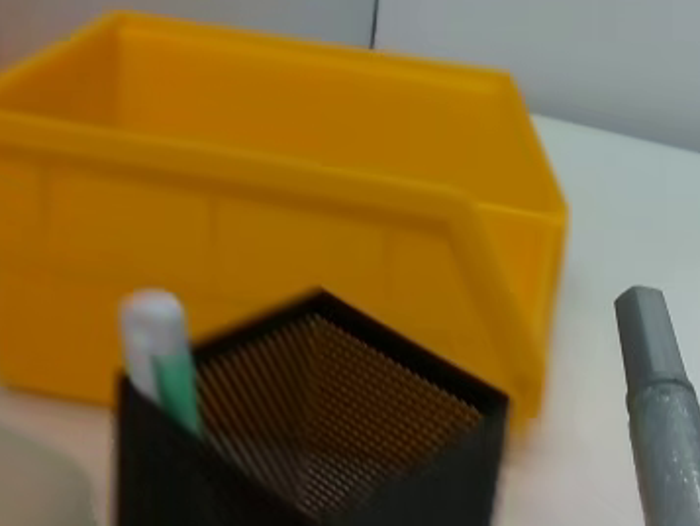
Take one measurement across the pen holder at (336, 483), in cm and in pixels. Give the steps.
Real size ≈ 9.4 cm
Opposite edges: (118, 449), (500, 449)
Size in pixels = 500 − 118 = 382 px
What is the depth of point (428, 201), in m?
0.389
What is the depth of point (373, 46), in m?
0.867
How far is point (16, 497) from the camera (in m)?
0.339
